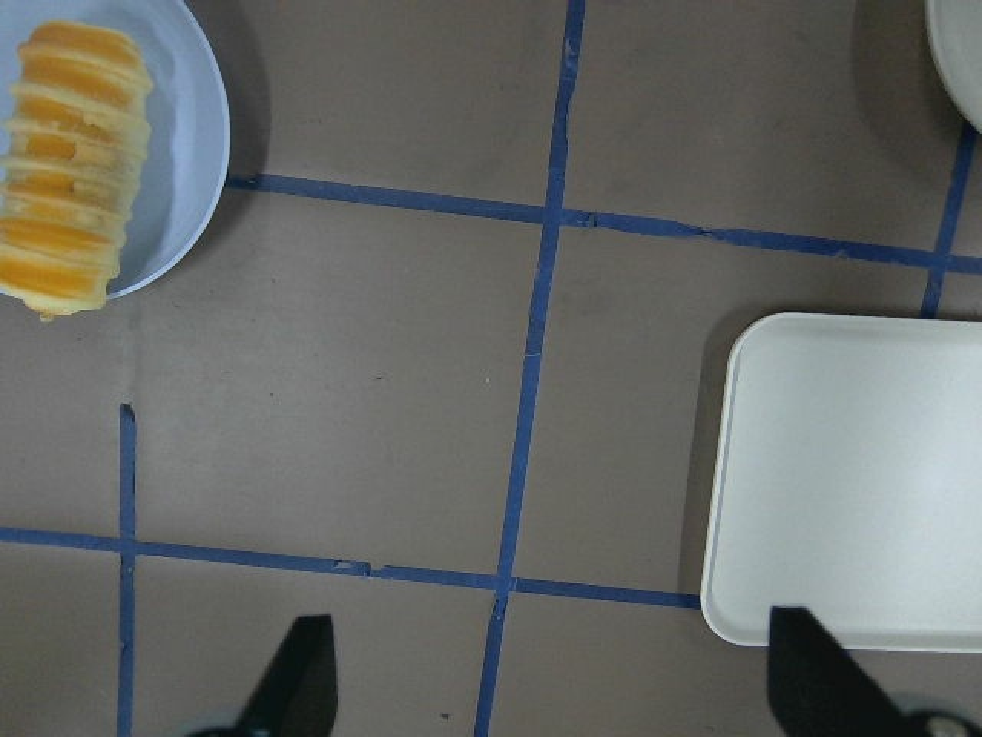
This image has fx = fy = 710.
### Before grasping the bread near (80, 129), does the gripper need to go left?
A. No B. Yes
B.

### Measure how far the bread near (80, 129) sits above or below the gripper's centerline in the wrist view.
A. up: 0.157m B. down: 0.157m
A.

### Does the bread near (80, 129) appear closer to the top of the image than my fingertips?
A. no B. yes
B.

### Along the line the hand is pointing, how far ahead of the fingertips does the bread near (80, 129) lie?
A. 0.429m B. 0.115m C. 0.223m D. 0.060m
C.

